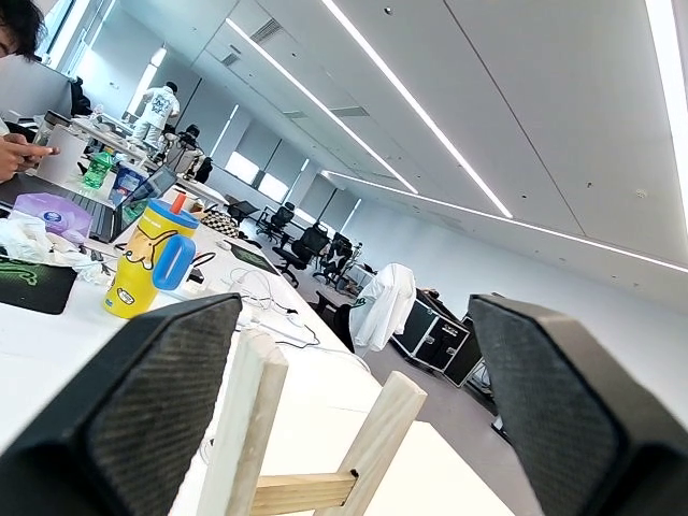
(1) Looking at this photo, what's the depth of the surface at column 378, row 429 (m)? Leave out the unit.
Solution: 0.185
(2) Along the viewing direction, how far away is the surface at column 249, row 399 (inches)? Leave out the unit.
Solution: 4.1
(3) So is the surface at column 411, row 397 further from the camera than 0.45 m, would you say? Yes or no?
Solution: No
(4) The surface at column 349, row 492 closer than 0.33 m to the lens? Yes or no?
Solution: Yes
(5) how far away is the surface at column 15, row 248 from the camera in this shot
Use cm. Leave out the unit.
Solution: 53.8
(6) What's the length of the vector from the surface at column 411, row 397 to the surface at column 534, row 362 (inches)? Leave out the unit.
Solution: 4.9
